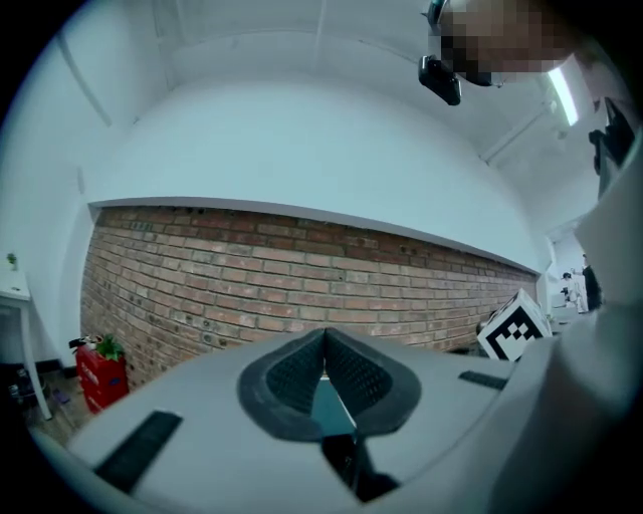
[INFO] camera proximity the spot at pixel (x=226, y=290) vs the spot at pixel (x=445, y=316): The spot at pixel (x=226, y=290).
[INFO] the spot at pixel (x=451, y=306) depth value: 0.71m.
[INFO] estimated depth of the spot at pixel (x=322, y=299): 0.62m.
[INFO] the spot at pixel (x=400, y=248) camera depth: 0.74m.
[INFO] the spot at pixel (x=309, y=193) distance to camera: 0.57m.
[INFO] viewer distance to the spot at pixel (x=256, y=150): 0.59m.
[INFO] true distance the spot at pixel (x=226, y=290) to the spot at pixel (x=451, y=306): 1.18m.
